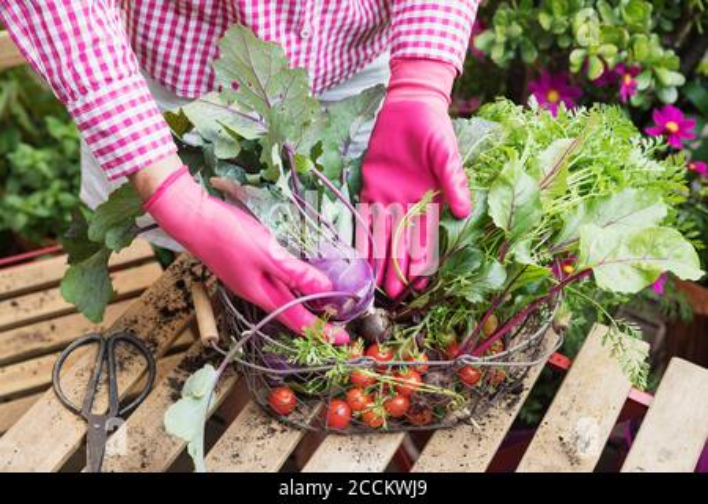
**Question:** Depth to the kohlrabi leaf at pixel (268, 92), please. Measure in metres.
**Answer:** approximately 1.18 meters

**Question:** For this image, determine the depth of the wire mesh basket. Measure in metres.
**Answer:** approximately 1.17 meters

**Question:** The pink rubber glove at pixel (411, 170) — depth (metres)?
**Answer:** approximately 1.26 meters

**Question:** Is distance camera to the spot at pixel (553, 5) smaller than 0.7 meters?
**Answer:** no

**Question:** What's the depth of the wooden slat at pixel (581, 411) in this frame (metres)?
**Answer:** approximately 1.29 meters

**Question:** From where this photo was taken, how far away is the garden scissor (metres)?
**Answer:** approximately 1.28 meters

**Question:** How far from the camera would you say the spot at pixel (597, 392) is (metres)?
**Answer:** approximately 1.31 meters

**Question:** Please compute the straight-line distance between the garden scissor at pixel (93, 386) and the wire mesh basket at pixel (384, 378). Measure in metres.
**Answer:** approximately 0.31 meters

